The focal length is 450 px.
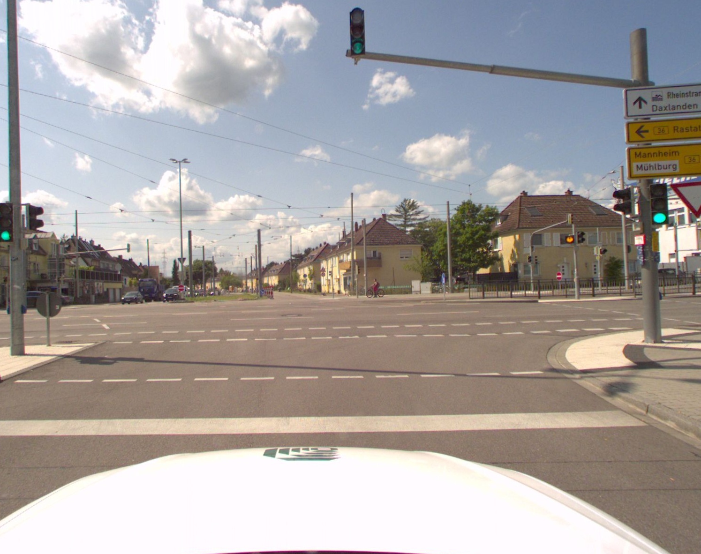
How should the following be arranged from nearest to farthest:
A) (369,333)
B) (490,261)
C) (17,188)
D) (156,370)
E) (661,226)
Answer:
1. (156,370)
2. (17,188)
3. (369,333)
4. (490,261)
5. (661,226)

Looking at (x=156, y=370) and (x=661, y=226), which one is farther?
(x=661, y=226)

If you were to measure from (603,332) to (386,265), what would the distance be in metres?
48.8

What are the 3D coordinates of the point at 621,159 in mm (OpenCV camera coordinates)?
(5314, -2326, 9829)

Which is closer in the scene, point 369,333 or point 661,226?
point 369,333

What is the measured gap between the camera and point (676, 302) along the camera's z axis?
19983mm

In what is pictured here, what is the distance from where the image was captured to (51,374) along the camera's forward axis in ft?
22.8

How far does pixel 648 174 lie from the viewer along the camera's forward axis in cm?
976

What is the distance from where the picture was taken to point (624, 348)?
941cm

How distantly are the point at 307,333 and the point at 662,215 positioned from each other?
60793 millimetres

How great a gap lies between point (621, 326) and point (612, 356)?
198 inches

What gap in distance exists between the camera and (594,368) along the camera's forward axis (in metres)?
7.66

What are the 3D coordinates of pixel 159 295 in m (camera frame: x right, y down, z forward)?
(-27.89, 2.68, 63.06)

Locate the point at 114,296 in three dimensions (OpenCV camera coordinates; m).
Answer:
(-36.06, 3.06, 65.40)

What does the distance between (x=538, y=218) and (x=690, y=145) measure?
40.8 metres

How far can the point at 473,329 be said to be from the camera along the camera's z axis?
505 inches

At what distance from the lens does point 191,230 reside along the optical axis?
179ft

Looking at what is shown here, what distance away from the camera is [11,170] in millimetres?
8700

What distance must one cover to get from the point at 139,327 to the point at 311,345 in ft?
23.6

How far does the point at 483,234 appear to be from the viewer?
44.7 m

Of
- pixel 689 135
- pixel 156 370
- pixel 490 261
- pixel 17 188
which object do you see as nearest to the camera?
pixel 156 370

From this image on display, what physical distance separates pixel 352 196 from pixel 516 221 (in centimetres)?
1810
